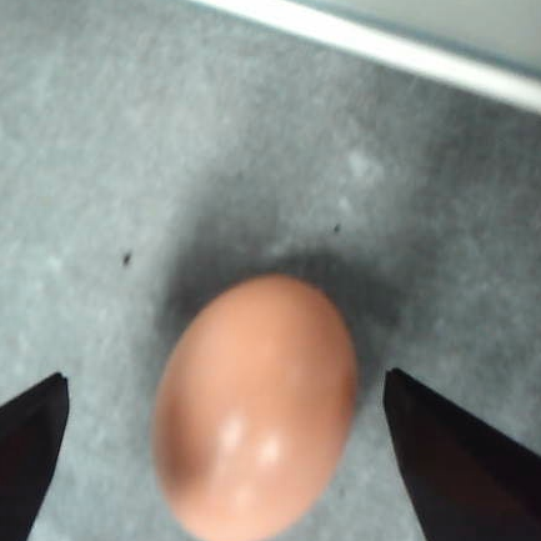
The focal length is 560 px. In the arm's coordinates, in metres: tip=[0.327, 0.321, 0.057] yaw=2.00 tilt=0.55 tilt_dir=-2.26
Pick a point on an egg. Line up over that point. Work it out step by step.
Egg: at (256, 410)
Spot straight below the gripper: (230, 389)
Offset right in the picture ≈ 0.008 m
Offset up in the picture ≈ -0.002 m
Picture right, in the arm's axes = (cos(yaw), sin(yaw)) = (cos(2.00), sin(2.00)) = (-0.416, 0.909)
Picture up, in the arm's axes = (-sin(yaw), cos(yaw)) = (-0.909, -0.416)
Move = offset right * picture right + offset up * picture up = 0.008 * (-0.416, 0.909) + (-0.002) * (-0.909, -0.416) = (-0.002, 0.008) m
Target = tip + move = (0.327, 0.321) + (-0.002, 0.008) = (0.325, 0.329) m
Distance to move = sqrt((-0.002)^2 + 0.008^2) = 0.008 m
Lined up to begin with (within 0.02 m)? 0.008 < 0.02, so yes
